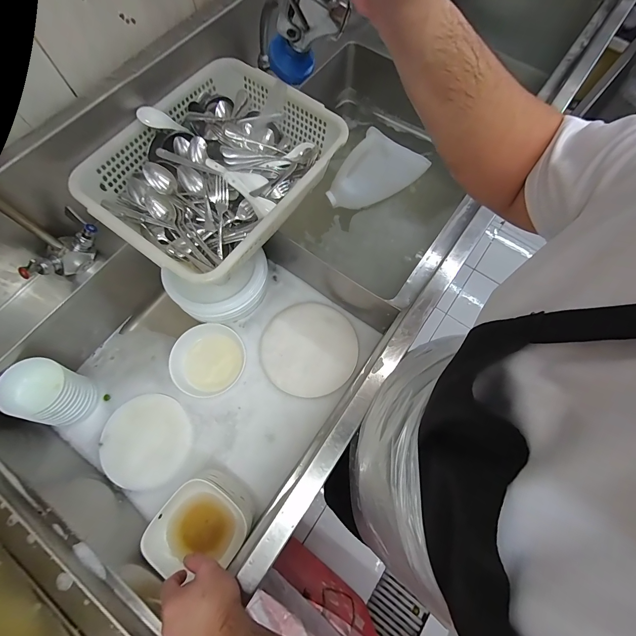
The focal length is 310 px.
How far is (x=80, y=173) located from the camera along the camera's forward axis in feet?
1.818

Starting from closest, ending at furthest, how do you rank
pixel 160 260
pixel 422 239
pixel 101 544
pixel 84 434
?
pixel 160 260, pixel 101 544, pixel 84 434, pixel 422 239

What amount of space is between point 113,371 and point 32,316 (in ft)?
0.625

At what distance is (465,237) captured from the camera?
627mm

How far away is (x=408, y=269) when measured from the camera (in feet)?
2.676

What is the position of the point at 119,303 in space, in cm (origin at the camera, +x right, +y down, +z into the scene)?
(-46.7, -3.5, 73.5)

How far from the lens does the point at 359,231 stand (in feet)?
2.756

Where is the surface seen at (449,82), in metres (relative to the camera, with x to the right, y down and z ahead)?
(0.113, -0.204, 0.271)

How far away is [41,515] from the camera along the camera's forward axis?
0.476 metres

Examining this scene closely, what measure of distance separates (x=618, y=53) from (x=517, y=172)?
1946 millimetres

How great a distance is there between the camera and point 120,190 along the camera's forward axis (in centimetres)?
61.4

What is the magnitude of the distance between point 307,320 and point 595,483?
2.042 feet

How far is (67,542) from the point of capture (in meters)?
0.468

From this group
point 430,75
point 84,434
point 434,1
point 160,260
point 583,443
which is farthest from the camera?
point 84,434

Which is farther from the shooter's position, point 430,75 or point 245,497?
point 245,497

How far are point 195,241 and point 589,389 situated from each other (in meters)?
0.599

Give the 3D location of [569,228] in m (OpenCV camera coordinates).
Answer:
(0.193, -0.069, 0.241)

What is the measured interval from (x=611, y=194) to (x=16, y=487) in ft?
2.639

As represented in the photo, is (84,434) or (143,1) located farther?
(84,434)

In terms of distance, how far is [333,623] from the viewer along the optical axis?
72.1cm

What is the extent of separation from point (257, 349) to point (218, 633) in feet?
1.569

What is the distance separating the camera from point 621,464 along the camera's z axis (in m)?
0.140

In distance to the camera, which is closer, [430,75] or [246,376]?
[430,75]
